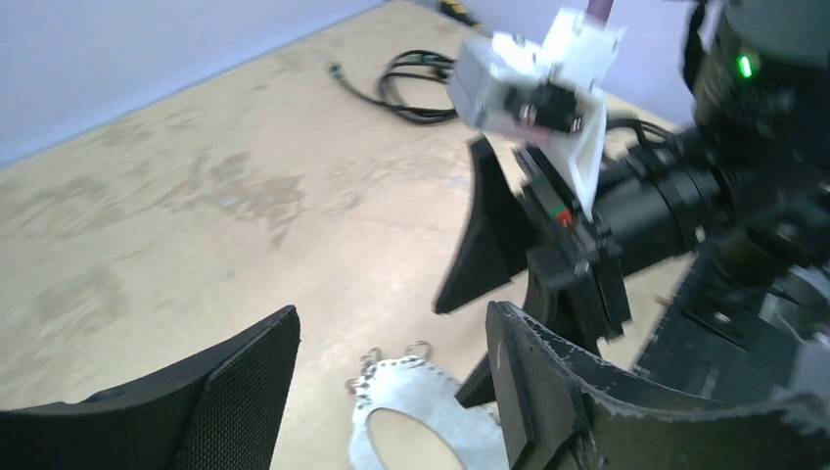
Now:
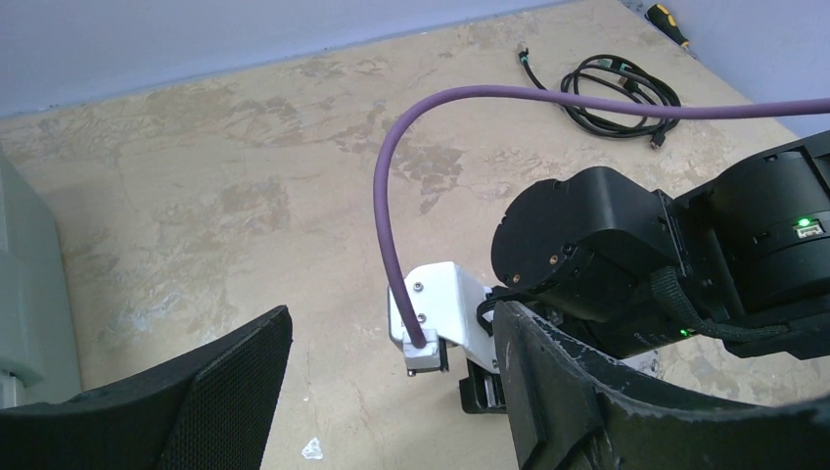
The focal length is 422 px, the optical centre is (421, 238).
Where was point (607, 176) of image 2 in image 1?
moved
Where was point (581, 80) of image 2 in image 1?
[395, 79]
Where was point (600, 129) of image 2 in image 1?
[425, 118]
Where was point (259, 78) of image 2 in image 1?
[51, 163]
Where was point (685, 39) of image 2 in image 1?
[477, 22]
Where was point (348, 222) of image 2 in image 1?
[198, 283]
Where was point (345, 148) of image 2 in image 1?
[175, 208]
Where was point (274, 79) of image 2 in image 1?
[70, 159]
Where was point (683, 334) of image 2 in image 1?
moved
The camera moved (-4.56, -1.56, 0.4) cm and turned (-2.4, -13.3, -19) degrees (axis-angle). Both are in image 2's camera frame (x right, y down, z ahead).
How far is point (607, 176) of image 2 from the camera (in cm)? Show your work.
Match in image 1: it moved, so can't triangulate
Depth ≈ 18.0 cm
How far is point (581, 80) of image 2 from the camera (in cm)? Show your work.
Match in image 1: (395, 79)
Lens distortion: small
Without the rotation = (395, 79) rotated by (2.4, 13.3, 19) degrees = (551, 71)
Parallax in x = 551 - 581 = -30 px
Pixels from centre = 551 - 421 = 130 px
Depth = (focal length · move right - pixels from centre · move ahead) / parallax = (422 · (-4.56) - 130 · 0.4) / (-30) = (-1924.32 - 52) / (-30) = -1976.32 / (-30) = 65.9 cm
